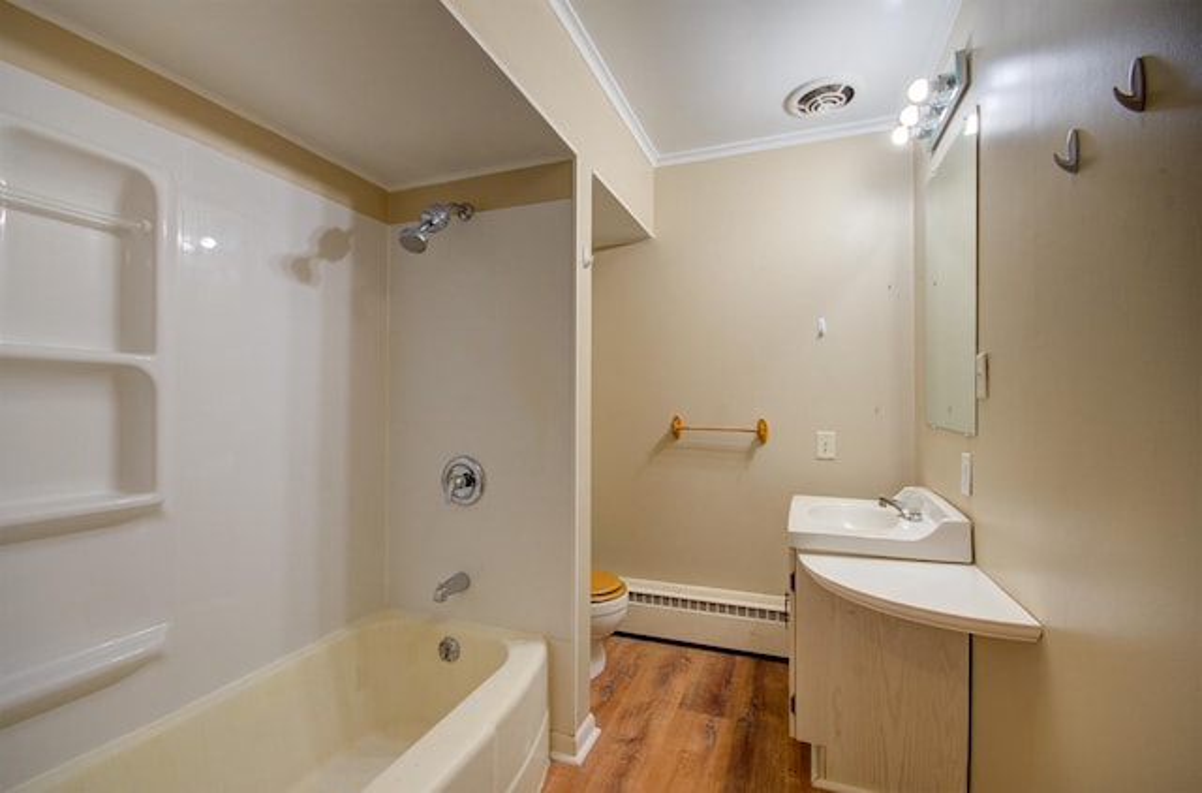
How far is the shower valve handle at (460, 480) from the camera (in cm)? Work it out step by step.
Edge pixels: (462, 455), (462, 506)
Physical size ≈ 18.7 cm
Apparent size = 506 − 455 = 51 px
Focal length ≈ 490 px
Distance from the camera = focal length × physical size / apparent size = 490 × 18.7 / 51 = 179.7 cm
